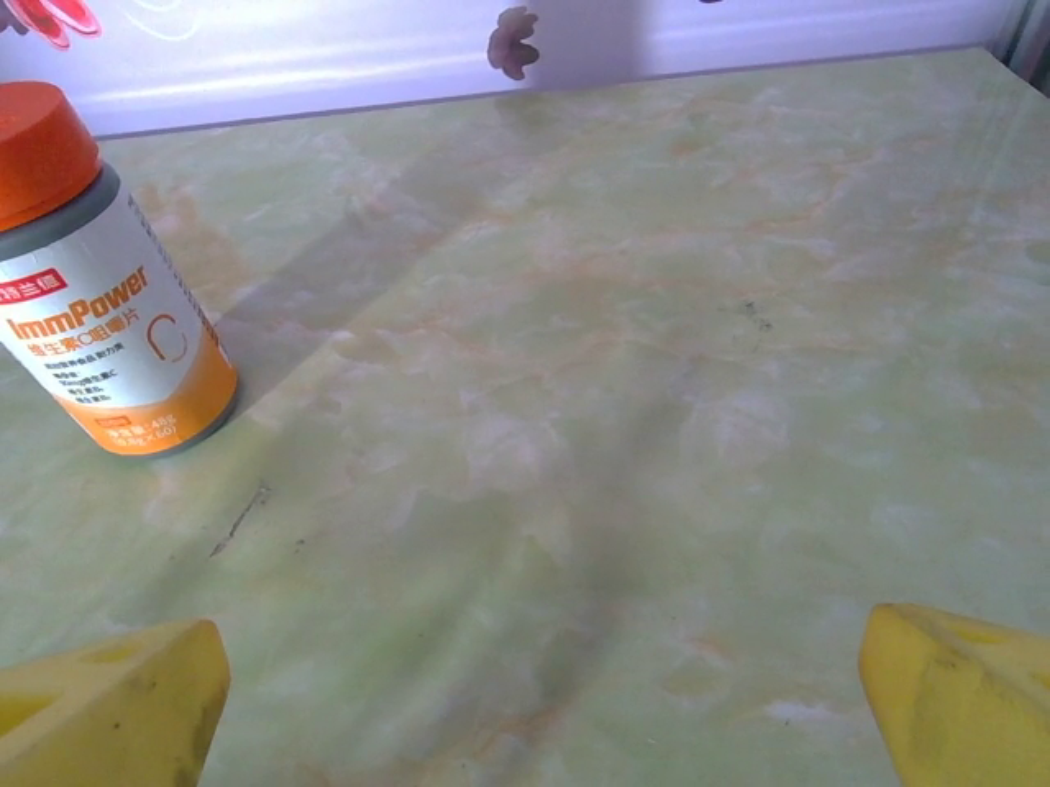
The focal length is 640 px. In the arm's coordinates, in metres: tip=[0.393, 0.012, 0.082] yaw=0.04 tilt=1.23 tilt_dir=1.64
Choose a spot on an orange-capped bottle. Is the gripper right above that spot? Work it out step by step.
Orange-capped bottle: pixel (102, 305)
Where the gripper would land: (570, 778)
Error right in the image ≈ -0.123 m
Error up in the image ≈ 0.105 m
Image right, in the arm's axes = (cos(yaw), sin(yaw)) = (cos(0.04), sin(0.04)) = (0.999, 0.040)
Image up, in the arm's axes = (-sin(yaw), cos(yaw)) = (-0.040, 0.999)
Move = error right × image right + error up × image up = -0.123 × (0.999, 0.040) + 0.105 × (-0.040, 0.999) = (-0.127, 0.100) m
Goal = tip + move = (0.393, 0.012) + (-0.127, 0.100) = (0.266, 0.112) m
Length of the move = √((-0.127)² + 0.100²) = 0.162 m
Lined up (within 0.02 m)? 0.162 ≥ 0.02, so no
